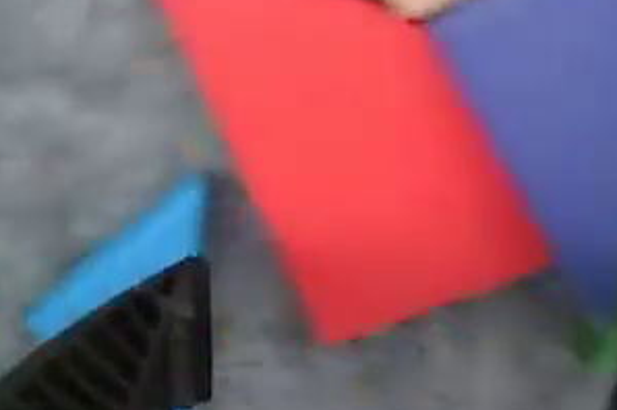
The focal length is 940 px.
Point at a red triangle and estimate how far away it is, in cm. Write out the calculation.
Position in the image: (390, 203)
Endpoints: (228, 139), (430, 43)
Span in pixels = √((430 − 228)² + (139 − 43)²) = 224 px
Actual span ≈ 3.2 cm
Distance from the camera = focal length × actual span ÷ span in pixels = 940 × 3.2 ÷ 224 = 13.4 cm
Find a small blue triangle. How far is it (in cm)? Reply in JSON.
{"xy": [164, 235], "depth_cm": 13.9}
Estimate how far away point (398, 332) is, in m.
0.156
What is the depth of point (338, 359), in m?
0.158
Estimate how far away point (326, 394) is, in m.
0.161
